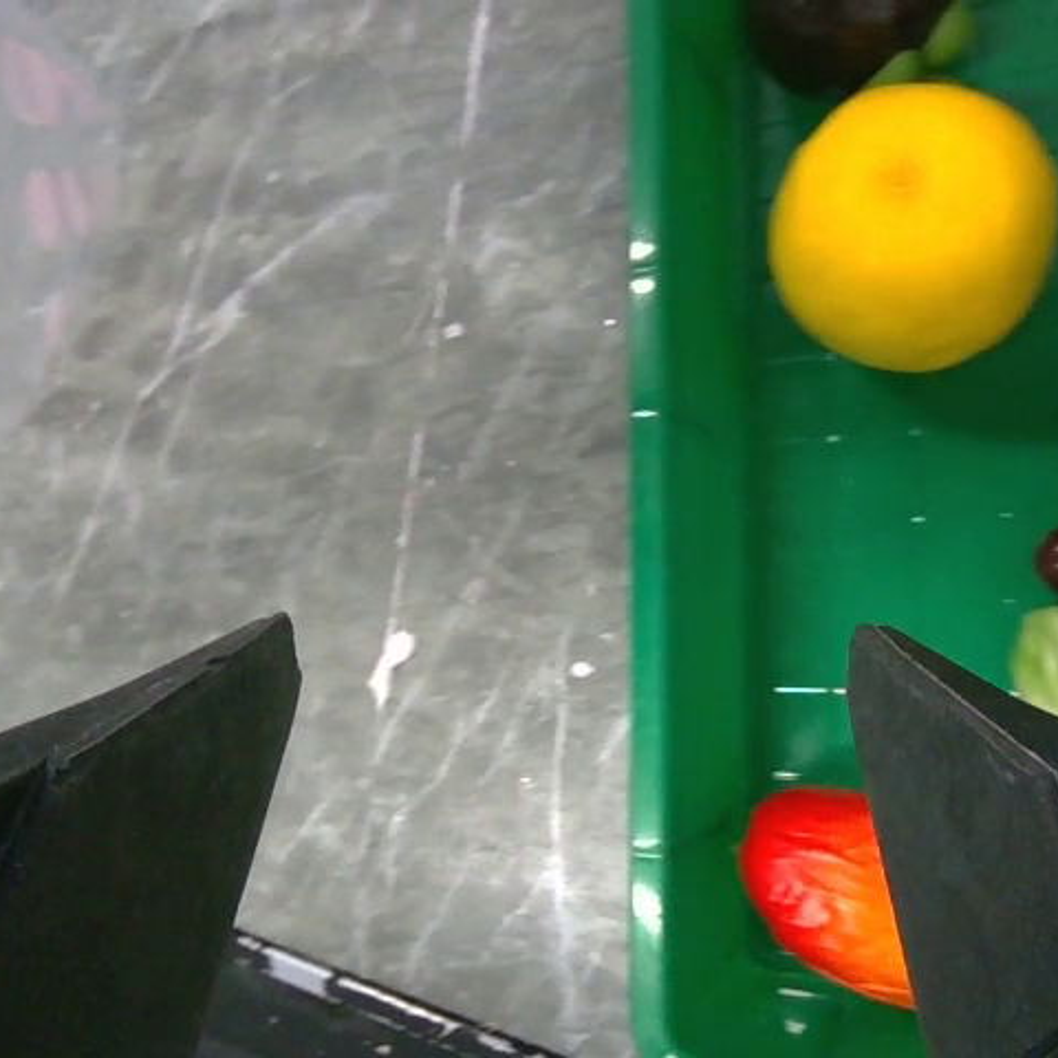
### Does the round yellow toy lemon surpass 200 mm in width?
no

